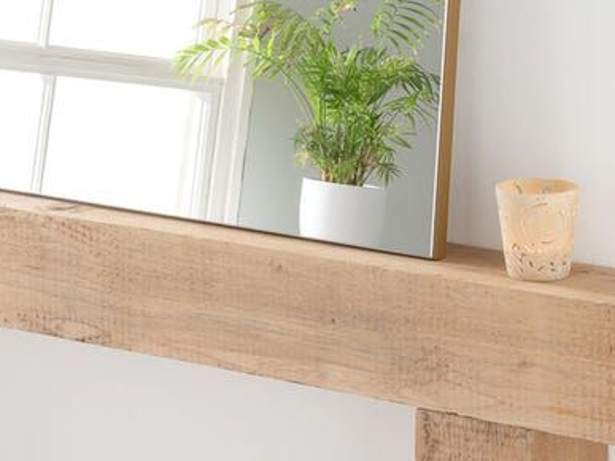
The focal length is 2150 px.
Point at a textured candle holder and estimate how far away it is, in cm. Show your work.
Pixel: (537, 226)
Edge pixels: (536, 178), (539, 280)
Size in pixels = √((539 - 536)² + (280 - 178)²) = 102 px
Actual size ≈ 9.3 cm
Distance = focal length · actual size / size in pixels = 2150 · 9.3 / 102 = 196.0 cm
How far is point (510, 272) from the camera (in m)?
1.988
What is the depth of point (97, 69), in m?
2.215
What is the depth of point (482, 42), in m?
2.088
